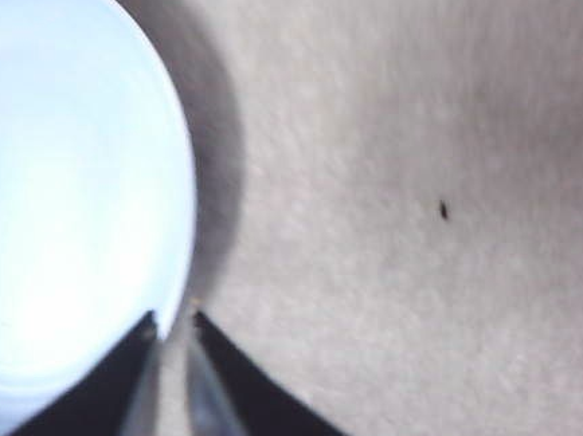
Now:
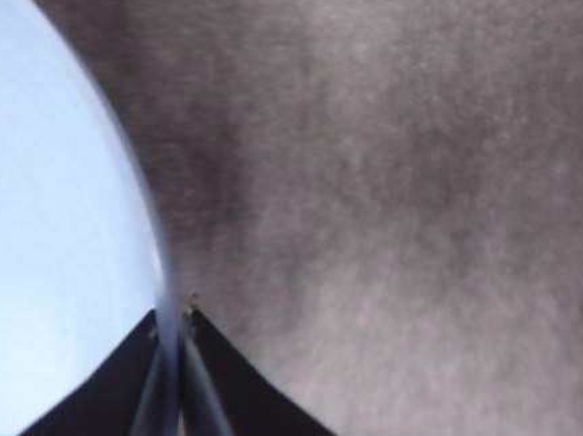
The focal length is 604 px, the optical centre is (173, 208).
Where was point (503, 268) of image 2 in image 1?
[383, 183]
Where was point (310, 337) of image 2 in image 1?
[251, 250]
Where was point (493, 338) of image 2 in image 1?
[379, 236]
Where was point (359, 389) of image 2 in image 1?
[287, 286]
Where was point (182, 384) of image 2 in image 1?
on the gripper
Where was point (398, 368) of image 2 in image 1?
[314, 266]
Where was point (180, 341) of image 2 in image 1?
on the gripper
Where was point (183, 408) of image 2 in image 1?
on the gripper
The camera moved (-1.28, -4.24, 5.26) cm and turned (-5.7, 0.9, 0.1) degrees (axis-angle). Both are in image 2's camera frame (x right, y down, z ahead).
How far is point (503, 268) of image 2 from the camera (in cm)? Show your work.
Match in image 1: (383, 183)
Lens distortion: small
With the camera's turn undone = (383, 183) rotated by (5.7, -0.9, -0.1) degrees = (374, 122)
Parallax in y = 122 - 268 = -146 px
Pixels from centre = 122 - 208 = -86 px
Depth = (focal length × move down - pixels from centre × move ahead) / parallax = (604 × (-4.24) - (-86) × 5.26) / (-146) = (-2560.96 - (-452.36)) / (-146) = -2108.6 / (-146) = 14.4 cm
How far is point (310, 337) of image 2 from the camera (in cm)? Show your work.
Match in image 1: (251, 250)
Lens distortion: small
With the camera's turn undone = (251, 250) rotated by (5.7, -0.9, -0.1) degrees = (241, 190)
Parallax in y = 190 - 337 = -147 px
Pixels from centre = 190 - 208 = -18 px
Depth = (focal length × move down - pixels from centre × move ahead) / parallax = (604 × (-4.24) - (-18) × 5.26) / (-147) = (-2560.96 - (-94.68)) / (-147) = -2466.28 / (-147) = 16.8 cm
